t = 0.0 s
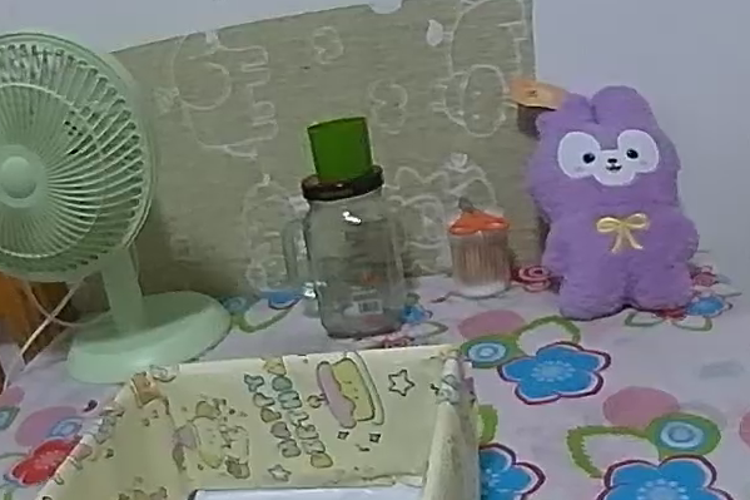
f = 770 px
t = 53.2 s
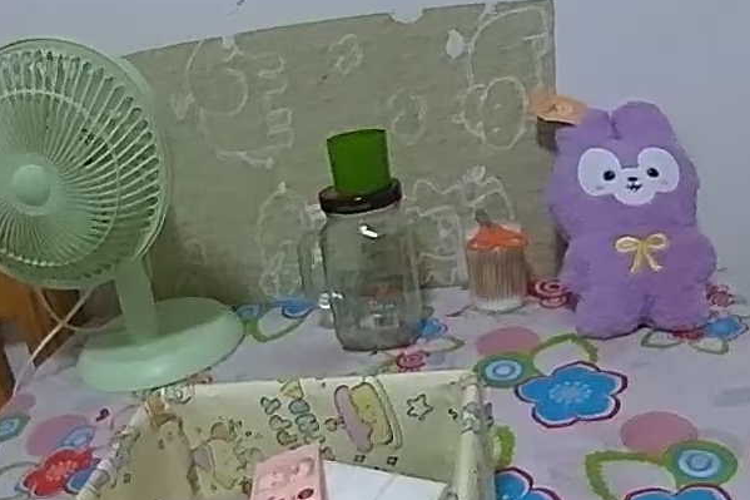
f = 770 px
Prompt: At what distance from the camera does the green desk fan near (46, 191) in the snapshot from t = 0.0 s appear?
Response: 53.2 centimetres

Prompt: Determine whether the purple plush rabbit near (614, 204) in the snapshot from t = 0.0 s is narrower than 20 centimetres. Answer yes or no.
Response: yes

